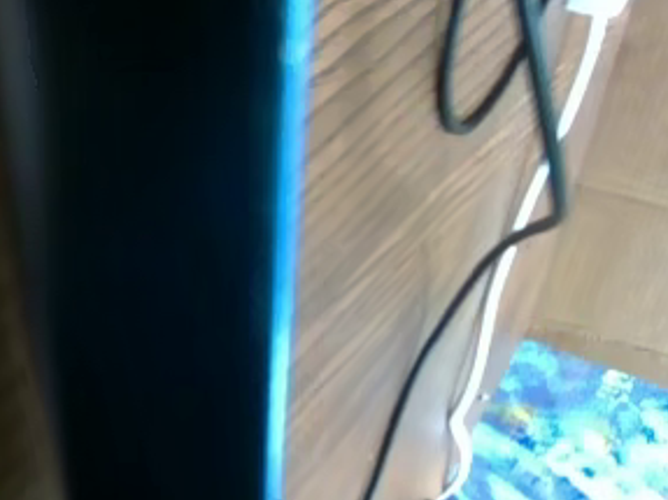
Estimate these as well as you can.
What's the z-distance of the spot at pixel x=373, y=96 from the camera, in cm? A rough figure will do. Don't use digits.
Twenty-one centimetres.
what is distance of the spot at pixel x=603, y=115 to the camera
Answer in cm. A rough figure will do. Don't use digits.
Eighty-seven centimetres.
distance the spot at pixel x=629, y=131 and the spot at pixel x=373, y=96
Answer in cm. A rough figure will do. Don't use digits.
Seventy-three centimetres.
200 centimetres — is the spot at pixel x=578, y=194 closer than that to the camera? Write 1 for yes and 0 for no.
1
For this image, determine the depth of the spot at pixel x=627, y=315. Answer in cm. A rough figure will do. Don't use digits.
Ninety-six centimetres.
